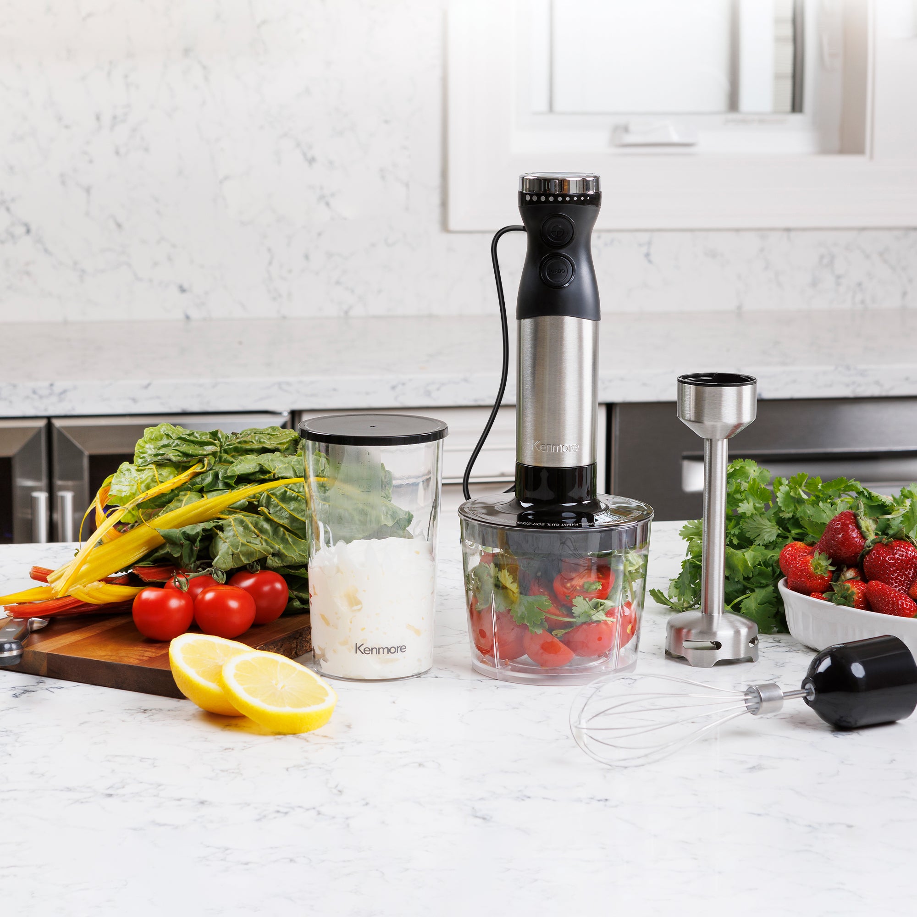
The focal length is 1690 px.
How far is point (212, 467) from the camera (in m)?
1.37
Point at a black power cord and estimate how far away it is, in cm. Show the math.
Pixel: (505, 356)
Endpoints: (470, 498), (510, 226)
Span in the image = sqrt((510 - 470)^2 + (498 - 226)^2) = 275 px
Physical span ≈ 21.5 cm
Distance = focal length * physical span / span in the image = 1690 * 21.5 / 275 = 132.1 cm
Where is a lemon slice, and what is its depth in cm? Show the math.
Pixel: (277, 691)
Endpoints: (223, 669), (331, 713)
Span in the image = sqrt((331 - 223)^2 + (713 - 669)^2) = 117 px
Physical span ≈ 7.9 cm
Distance = focal length * physical span / span in the image = 1690 * 7.9 / 117 = 114.1 cm
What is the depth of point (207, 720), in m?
1.17
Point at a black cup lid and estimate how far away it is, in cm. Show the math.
Pixel: (372, 430)
Endpoints: (297, 428), (447, 430)
Span in the image = sqrt((447 - 297)^2 + (430 - 428)^2) = 150 px
Physical span ≈ 10.8 cm
Distance = focal length * physical span / span in the image = 1690 * 10.8 / 150 = 121.7 cm
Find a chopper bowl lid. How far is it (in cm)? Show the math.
Pixel: (555, 532)
Endpoints: (462, 524), (647, 528)
Span in the image = sqrt((647 - 462)^2 + (528 - 524)^2) = 185 px
Physical span ≈ 13.2 cm
Distance = focal length * physical span / span in the image = 1690 * 13.2 / 185 = 120.6 cm
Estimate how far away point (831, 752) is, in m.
1.11
